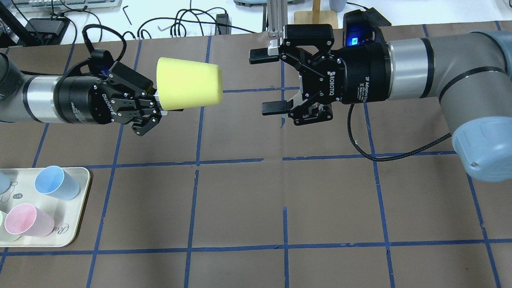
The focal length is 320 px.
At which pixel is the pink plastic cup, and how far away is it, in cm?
(21, 218), 80.5 cm
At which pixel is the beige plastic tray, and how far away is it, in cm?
(43, 206), 86.5 cm
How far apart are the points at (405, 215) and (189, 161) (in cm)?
59.4
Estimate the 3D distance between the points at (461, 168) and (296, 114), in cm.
59.2
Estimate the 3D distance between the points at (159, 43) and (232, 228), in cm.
70.4
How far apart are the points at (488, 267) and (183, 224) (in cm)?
74.3
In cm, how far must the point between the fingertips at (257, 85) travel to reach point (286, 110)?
5.7
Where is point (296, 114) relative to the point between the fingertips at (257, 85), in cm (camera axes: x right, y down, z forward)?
5.6, 3.7, 2.8
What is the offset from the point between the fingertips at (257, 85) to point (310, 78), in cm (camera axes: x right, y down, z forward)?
7.1, -0.1, -3.2
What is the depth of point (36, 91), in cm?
47.5
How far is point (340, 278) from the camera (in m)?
0.747
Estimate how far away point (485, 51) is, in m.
0.368
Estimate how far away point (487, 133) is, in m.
0.320
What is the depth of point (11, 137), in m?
0.963
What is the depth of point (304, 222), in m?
0.805
